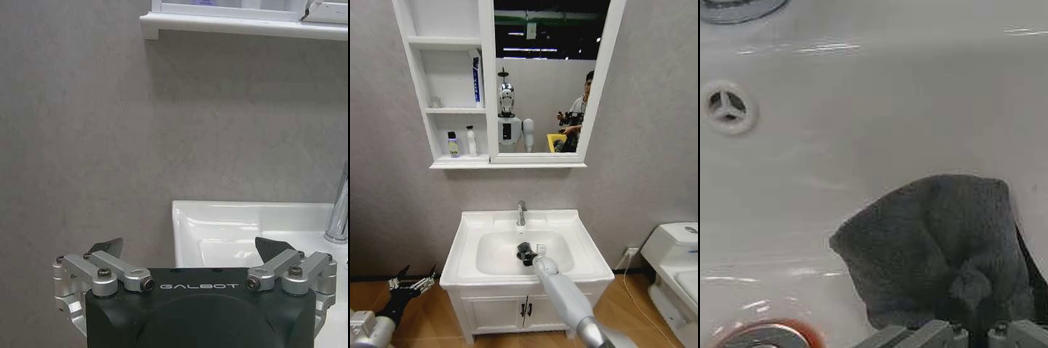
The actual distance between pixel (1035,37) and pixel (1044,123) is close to thirty-nine millimetres.
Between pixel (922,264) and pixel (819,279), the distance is seventy-seven millimetres.
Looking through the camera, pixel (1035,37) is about two hundred sixteen millimetres away.
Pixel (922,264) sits two hundred eighteen millimetres from the camera.
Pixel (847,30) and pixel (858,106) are thirty-seven millimetres apart.
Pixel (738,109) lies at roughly two hundred fifty millimetres from the camera.
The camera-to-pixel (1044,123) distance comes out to two hundred twenty-four millimetres.
